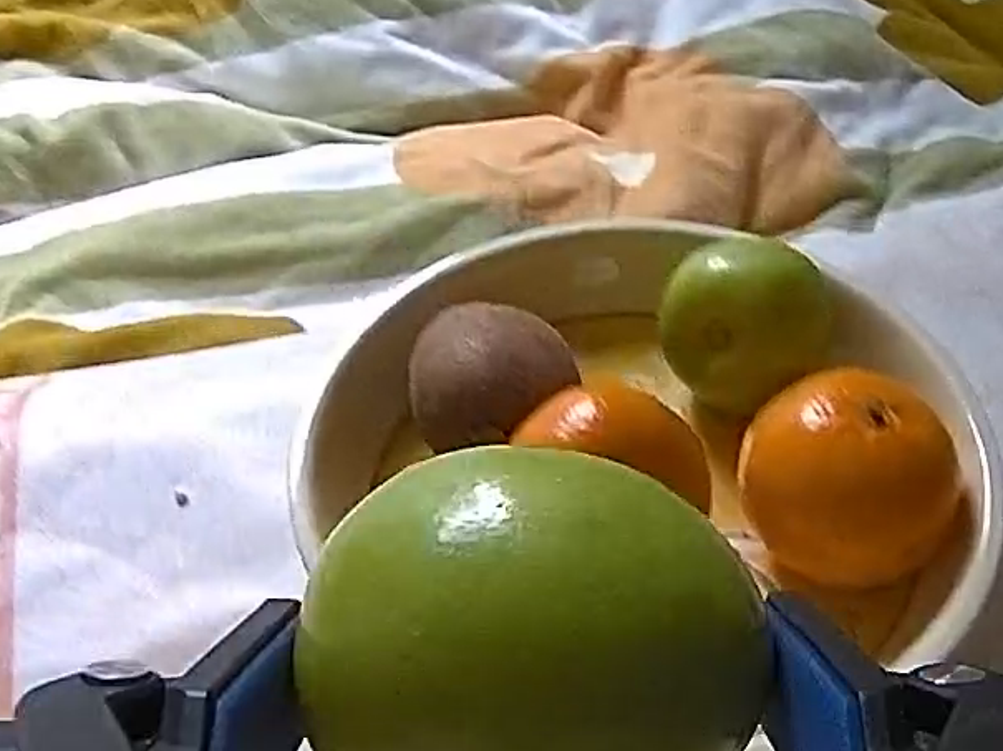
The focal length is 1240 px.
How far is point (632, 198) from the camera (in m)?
0.77
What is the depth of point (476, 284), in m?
0.41
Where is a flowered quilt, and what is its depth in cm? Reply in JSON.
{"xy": [226, 57], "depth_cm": 87.4}
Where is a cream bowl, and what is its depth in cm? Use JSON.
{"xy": [955, 405], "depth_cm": 35.9}
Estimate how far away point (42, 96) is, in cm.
85.2
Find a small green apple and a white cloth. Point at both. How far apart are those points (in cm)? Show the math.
Small green apple: pixel (743, 322), depth ≈ 36.8 cm
White cloth: pixel (159, 455), depth ≈ 39.2 cm
Difference across the image ≈ 19.0 cm
Depth difference = 39.2 - 36.8 = 2.4 cm
Distance = √(difference across the image² + depth difference²) = √(19.0² + 2.4²) = 19.2 cm
